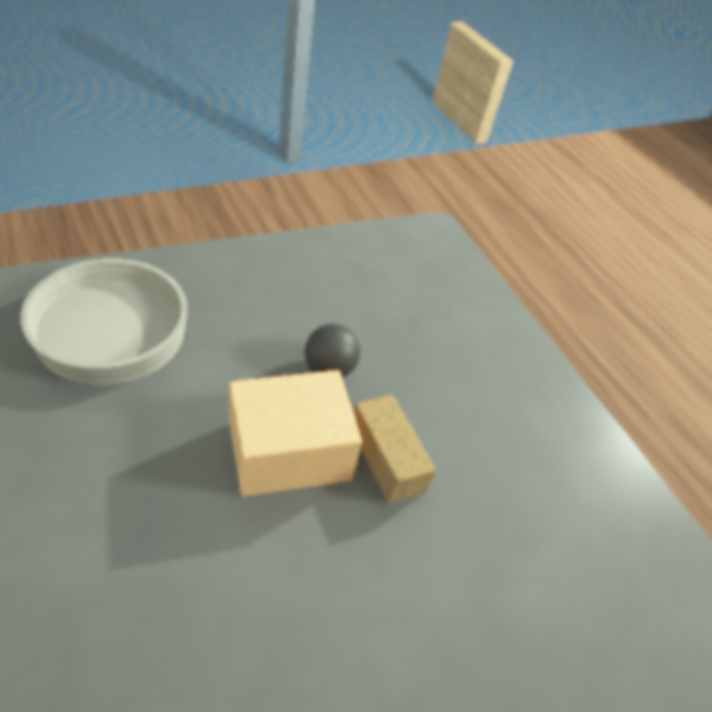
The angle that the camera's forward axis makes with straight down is 44°.
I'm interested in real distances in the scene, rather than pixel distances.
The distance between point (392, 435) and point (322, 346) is 79 millimetres.
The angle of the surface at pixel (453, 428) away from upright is 90°.
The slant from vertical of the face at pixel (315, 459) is 1°.
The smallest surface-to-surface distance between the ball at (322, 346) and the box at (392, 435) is 32 millimetres.
